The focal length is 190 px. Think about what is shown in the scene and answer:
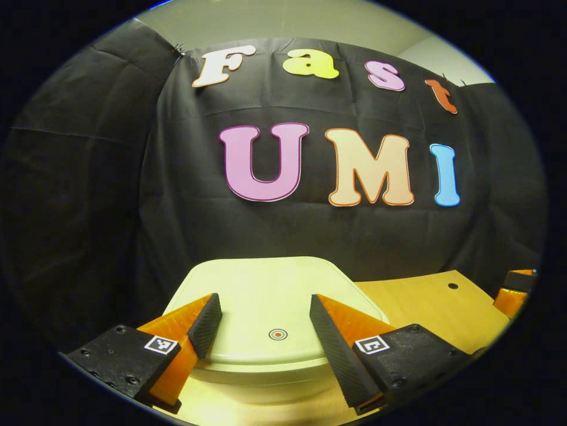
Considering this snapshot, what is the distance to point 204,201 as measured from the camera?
646 millimetres

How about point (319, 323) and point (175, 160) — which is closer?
point (319, 323)

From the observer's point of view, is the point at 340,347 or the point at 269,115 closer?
the point at 340,347

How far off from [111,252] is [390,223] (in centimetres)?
97.0

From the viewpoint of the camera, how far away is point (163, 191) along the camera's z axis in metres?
0.636

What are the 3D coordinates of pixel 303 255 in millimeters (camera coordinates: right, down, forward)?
(76, 177, 671)

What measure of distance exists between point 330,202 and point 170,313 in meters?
0.573

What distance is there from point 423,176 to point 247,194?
2.202ft

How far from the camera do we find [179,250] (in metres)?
0.689

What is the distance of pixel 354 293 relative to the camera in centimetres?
17.4

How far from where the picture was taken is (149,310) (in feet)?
1.814

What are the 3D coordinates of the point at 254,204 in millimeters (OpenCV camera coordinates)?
(-97, -33, 632)

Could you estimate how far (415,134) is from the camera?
0.547 metres

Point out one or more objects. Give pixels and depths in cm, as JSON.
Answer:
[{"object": "small round button", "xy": [278, 334], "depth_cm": 11.7}]

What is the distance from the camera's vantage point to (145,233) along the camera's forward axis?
2.018 feet

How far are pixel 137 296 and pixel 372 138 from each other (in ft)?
3.679

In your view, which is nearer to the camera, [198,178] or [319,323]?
[319,323]

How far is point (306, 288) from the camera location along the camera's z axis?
0.188 m
